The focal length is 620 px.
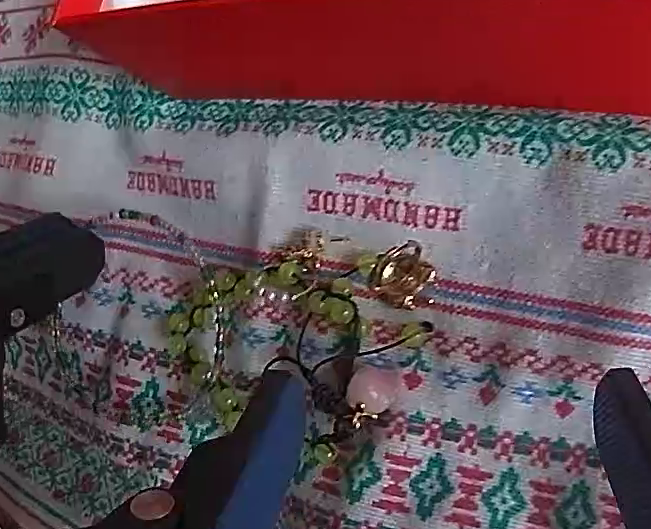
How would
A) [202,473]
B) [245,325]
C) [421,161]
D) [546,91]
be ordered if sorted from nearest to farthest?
[202,473] → [546,91] → [421,161] → [245,325]

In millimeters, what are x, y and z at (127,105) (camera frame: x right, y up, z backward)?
(-68, 51, -195)

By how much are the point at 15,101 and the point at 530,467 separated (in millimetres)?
216

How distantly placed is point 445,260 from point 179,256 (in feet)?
0.266

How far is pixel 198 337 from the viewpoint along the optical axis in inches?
6.99

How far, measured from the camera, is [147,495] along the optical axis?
3.32 inches

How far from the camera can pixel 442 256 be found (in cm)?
14.9

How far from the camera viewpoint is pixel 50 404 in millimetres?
198

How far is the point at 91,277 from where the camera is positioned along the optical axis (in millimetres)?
176

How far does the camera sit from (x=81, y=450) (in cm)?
18.6

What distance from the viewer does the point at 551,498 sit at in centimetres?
13.3

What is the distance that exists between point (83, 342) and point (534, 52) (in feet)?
0.528

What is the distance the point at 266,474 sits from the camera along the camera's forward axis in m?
0.096

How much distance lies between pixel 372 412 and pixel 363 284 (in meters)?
0.033

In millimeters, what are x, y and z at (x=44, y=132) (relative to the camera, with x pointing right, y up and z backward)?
(-104, 45, -205)

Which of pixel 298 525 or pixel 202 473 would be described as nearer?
pixel 202 473

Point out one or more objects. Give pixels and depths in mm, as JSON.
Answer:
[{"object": "red box", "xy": [453, 53], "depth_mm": 122}]
